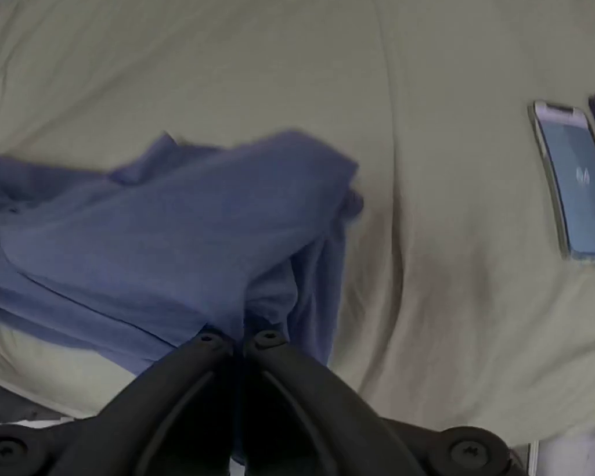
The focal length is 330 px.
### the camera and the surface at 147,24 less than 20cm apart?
No

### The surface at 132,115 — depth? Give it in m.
Estimated at 0.270m.

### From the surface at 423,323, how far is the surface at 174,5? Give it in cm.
Around 46.1cm.

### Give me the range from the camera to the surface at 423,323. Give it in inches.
7.5in or so.

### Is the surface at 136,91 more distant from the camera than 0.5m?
No

